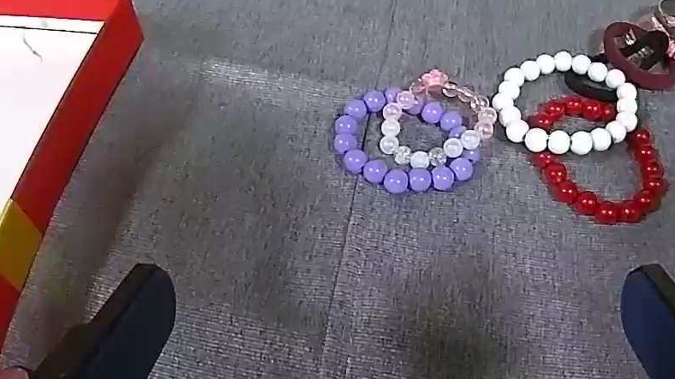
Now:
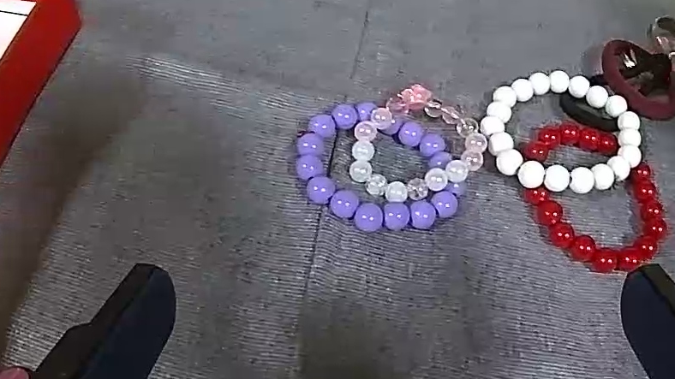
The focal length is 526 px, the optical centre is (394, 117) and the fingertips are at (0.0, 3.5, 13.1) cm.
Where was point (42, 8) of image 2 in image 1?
[109, 26]
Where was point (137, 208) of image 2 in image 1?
[200, 184]
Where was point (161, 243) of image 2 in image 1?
[222, 211]
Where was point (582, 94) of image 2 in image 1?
[584, 71]
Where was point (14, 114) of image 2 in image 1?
[90, 114]
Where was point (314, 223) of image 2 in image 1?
[351, 189]
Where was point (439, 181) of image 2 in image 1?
[456, 149]
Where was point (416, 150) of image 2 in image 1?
[437, 125]
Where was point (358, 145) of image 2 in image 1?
[386, 123]
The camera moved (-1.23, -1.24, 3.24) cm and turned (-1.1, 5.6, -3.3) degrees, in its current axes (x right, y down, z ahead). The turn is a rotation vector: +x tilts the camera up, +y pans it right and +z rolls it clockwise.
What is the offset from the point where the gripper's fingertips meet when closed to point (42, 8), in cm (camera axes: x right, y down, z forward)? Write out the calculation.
In image 1: (109, 26)
Lens distortion: too large to triangulate
Depth ≈ 15.8 cm
Right of the camera ≈ -12.9 cm
Down from the camera ≈ -4.0 cm
Offset = (right, down, depth) - fingertips = (-12.9, -4.0, 15.8) - (0.0, 3.5, 13.1) = (-12.9, -7.5, 2.7) cm
Would the fingertips close on that exact spot? no
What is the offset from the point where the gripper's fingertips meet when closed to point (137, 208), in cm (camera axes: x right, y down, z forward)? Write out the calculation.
In image 1: (200, 184)
Lens distortion: too large to triangulate
Depth ≈ 15.7 cm
Right of the camera ≈ -8.5 cm
Down from the camera ≈ 3.0 cm
Offset = (right, down, depth) - fingertips = (-8.5, 3.0, 15.7) - (0.0, 3.5, 13.1) = (-8.5, -0.5, 2.6) cm
Would the fingertips close on that exact spot? no
